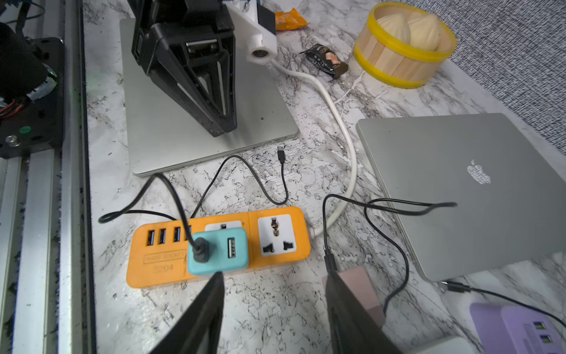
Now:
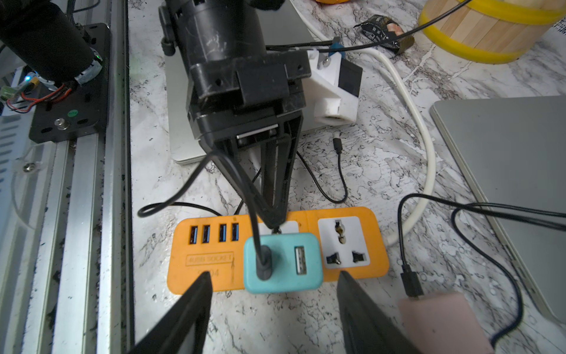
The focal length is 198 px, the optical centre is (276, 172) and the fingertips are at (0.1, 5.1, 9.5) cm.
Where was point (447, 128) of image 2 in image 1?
[366, 140]
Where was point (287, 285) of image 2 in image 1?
[220, 266]
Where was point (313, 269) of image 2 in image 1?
[240, 253]
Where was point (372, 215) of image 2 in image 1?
[301, 212]
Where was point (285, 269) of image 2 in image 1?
[219, 254]
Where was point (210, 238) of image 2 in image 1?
[165, 239]
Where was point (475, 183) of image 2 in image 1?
[383, 184]
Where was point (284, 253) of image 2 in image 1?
[219, 243]
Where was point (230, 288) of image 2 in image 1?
[182, 278]
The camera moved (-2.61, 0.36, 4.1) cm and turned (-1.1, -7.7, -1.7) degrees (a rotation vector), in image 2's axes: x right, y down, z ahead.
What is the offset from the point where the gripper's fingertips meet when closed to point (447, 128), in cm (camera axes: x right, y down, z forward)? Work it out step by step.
Match in image 1: (366, 140)
Lens distortion: small
Corrected for the turn = (366, 140) rotated by (1.1, 7.7, 1.7) degrees = (402, 137)
Parallax in x = 402 − 447 = -45 px
Pixels from centre = 402 − 276 = 126 px
Depth = (focal length × move right − pixels from centre × move ahead) / parallax = (198 × (-2.61) − 126 × 4.1) / (-45) = (-516.78 − 516.6) / (-45) = -1033.38 / (-45) = 23.0 cm
Right of the camera ≈ 19.9 cm
Down from the camera ≈ -4.8 cm
Offset = (right, down, depth) − fingertips = (19.9, -4.8, 23.0) − (0.1, 5.1, 9.5) = (19.8, -9.9, 13.5) cm
Between the fingers? no
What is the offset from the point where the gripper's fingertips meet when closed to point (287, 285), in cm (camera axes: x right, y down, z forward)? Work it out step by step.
Match in image 1: (220, 266)
Lens distortion: small
Corrected for the turn = (220, 266) rotated by (1.1, 7.7, 1.7) degrees = (246, 258)
Parallax in x = 246 − 287 = -41 px
Pixels from centre = 246 − 276 = -30 px
Depth = (focal length × move right − pixels from centre × move ahead) / parallax = (198 × (-2.61) − (-30) × 4.1) / (-41) = (-516.78 − (-123)) / (-41) = -393.78 / (-41) = 9.6 cm
Right of the camera ≈ 0.5 cm
Down from the camera ≈ 5.1 cm
Offset = (right, down, depth) − fingertips = (0.5, 5.1, 9.6) − (0.1, 5.1, 9.5) = (0.4, 0.0, 0.1) cm
Between the fingers? yes
